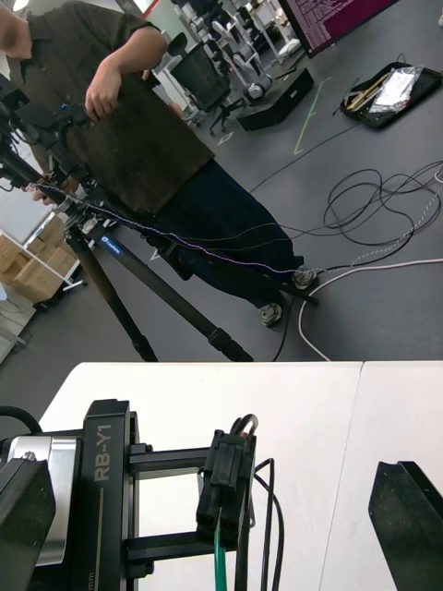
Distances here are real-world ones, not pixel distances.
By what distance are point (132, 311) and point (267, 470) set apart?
2728mm

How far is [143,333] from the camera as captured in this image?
105.51 inches

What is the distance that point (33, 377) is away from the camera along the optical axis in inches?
144.78

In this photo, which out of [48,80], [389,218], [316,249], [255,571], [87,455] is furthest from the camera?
[316,249]

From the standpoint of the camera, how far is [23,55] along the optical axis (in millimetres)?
1234

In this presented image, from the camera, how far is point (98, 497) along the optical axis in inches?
7.13

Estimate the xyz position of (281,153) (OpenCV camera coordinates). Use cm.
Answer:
(54.8, -119.5, 302.6)

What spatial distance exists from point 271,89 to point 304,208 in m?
2.314

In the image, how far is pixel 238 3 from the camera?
12.284 ft

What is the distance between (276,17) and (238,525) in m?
5.212

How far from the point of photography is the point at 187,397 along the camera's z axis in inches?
25.81

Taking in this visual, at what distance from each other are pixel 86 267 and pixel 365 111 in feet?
7.577

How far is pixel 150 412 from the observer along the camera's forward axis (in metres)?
0.700

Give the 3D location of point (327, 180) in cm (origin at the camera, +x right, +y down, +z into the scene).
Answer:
(69.8, -73.2, 228.1)

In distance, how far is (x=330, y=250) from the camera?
1827 millimetres

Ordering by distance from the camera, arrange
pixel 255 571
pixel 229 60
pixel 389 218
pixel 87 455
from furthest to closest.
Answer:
1. pixel 229 60
2. pixel 389 218
3. pixel 255 571
4. pixel 87 455

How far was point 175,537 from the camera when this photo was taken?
19.0cm

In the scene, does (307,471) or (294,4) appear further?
(294,4)

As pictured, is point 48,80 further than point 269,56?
No

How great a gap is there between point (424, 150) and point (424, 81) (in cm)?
71.4

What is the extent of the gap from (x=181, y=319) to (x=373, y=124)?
69.63 inches

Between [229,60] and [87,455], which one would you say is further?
[229,60]

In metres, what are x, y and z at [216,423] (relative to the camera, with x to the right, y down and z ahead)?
(0.000, 0.200, 0.570)
